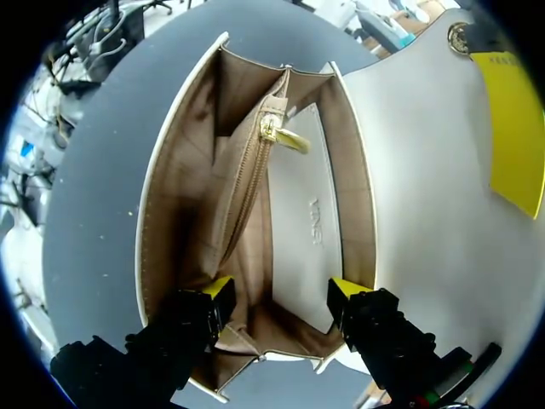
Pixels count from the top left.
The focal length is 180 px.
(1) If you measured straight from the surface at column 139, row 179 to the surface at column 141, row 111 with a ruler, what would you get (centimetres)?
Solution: 8.1 centimetres
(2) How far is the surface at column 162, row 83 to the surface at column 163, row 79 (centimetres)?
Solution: 0.6 centimetres
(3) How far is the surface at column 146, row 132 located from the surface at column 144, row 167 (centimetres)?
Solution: 3.9 centimetres
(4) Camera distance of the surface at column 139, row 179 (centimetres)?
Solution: 13.3 centimetres
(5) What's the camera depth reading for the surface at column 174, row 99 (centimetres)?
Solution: 14.7 centimetres
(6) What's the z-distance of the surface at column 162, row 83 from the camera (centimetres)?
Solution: 13.8 centimetres
